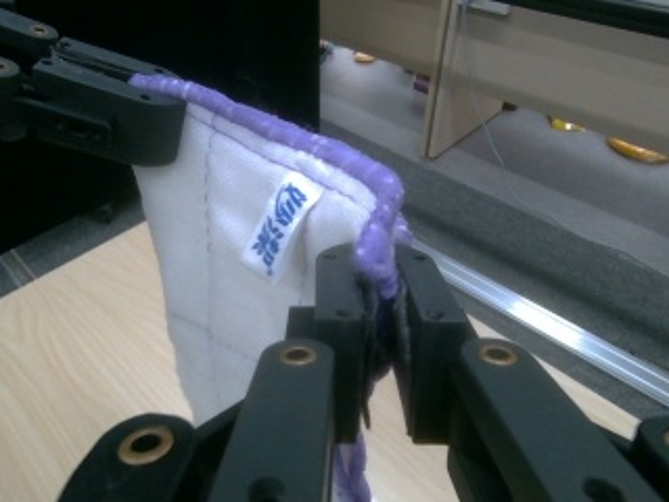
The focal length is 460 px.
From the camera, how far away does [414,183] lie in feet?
5.734

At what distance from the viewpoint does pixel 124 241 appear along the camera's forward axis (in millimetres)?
593

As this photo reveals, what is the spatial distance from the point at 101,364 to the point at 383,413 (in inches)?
11.38

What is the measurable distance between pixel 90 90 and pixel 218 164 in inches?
1.59

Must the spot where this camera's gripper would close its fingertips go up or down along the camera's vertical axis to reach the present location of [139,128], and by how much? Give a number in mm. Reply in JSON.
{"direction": "up", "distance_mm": 43}

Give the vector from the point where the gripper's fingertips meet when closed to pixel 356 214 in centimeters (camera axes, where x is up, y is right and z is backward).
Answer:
(1.4, -0.2, 1.4)

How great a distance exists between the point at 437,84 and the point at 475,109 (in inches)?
13.52

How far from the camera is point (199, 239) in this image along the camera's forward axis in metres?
0.147

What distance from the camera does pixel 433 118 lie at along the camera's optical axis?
174.1cm

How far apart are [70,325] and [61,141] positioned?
1.428ft

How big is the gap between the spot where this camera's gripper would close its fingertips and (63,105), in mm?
100

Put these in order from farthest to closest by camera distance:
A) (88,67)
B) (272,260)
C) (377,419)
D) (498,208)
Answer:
(498,208), (377,419), (88,67), (272,260)

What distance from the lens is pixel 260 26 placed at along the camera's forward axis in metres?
1.338

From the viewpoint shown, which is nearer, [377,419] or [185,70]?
[377,419]

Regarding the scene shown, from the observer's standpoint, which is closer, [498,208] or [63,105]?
[63,105]

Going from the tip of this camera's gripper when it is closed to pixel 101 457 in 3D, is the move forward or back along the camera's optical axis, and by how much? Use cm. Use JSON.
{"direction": "back", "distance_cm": 6.2}

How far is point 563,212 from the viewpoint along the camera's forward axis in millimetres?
1621

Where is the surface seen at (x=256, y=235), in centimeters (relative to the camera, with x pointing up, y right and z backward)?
(0.4, -2.0, -11.6)

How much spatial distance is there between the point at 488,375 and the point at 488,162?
6.275 ft

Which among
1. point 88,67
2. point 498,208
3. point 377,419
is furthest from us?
point 498,208

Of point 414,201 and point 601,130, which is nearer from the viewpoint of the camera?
point 601,130

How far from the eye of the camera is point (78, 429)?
412mm

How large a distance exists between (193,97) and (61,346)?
0.444 m

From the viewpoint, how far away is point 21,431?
411 mm

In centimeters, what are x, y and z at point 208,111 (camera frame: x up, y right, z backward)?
(4.3, -3.9, -13.8)

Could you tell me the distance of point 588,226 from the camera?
1.568 meters

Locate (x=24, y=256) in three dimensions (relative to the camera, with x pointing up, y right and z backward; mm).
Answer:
(-17, -1014, -1458)
